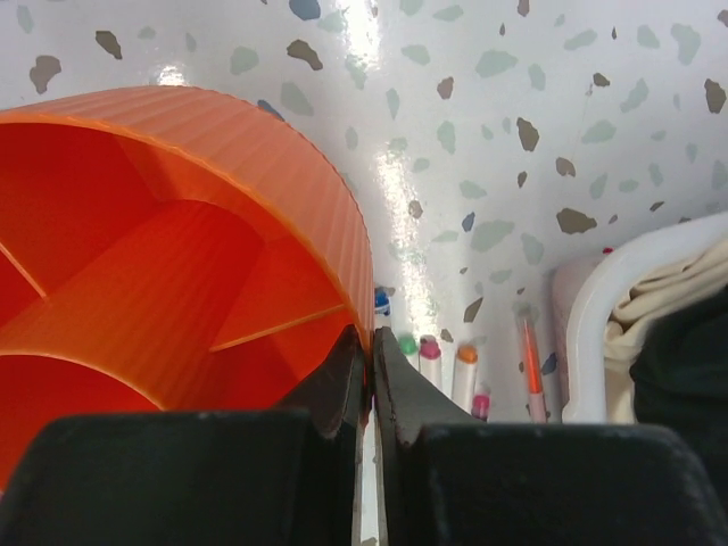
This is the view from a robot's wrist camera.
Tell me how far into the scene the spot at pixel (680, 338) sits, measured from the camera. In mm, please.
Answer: Looks like 156 mm.
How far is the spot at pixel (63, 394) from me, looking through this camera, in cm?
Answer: I'd estimate 15.6 cm.
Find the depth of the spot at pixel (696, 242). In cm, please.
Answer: The spot at pixel (696, 242) sits about 15.6 cm away.
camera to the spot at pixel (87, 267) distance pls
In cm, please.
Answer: The spot at pixel (87, 267) sits about 14.6 cm away.
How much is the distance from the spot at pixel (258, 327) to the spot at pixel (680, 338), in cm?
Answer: Roughly 14.6 cm in a straight line.
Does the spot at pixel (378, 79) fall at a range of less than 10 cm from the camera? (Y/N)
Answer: N
